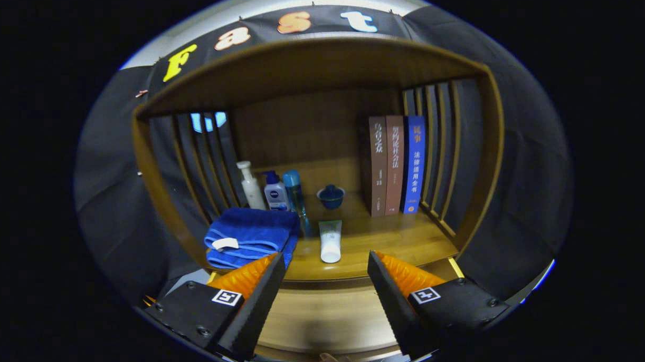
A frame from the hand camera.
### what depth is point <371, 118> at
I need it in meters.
0.311 m.

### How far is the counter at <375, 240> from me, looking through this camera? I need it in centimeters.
32.6 cm.

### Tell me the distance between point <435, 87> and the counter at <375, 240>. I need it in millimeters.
397 mm.

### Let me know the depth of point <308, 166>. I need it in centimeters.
53.6 cm.

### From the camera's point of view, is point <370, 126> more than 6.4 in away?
Yep.

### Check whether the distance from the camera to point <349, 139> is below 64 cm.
Yep.

